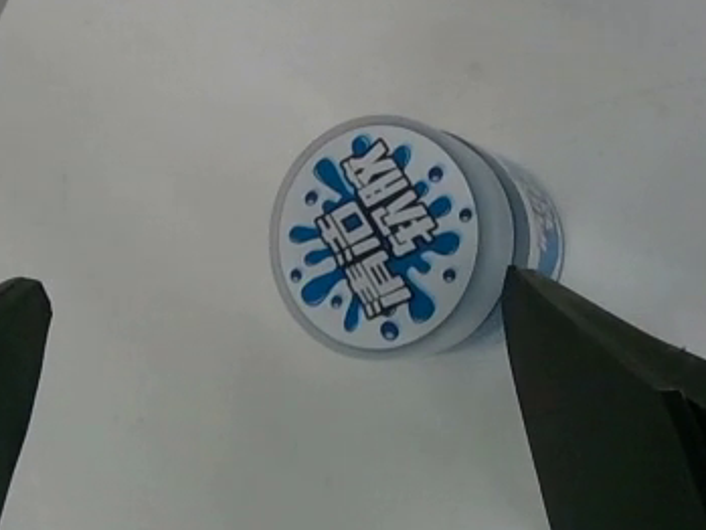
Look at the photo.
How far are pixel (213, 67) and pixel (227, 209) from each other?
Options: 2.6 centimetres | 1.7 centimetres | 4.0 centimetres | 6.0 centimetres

6.0 centimetres

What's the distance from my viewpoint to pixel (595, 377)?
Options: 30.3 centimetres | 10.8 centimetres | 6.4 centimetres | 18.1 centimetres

10.8 centimetres

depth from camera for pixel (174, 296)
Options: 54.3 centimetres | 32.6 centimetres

32.6 centimetres

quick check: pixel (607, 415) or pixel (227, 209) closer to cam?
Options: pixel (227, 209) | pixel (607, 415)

pixel (607, 415)

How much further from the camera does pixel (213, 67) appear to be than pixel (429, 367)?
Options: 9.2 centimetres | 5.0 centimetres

5.0 centimetres

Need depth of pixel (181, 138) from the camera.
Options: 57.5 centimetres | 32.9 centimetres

32.9 centimetres

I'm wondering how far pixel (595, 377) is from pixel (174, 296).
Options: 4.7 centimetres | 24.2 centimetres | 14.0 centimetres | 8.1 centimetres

24.2 centimetres

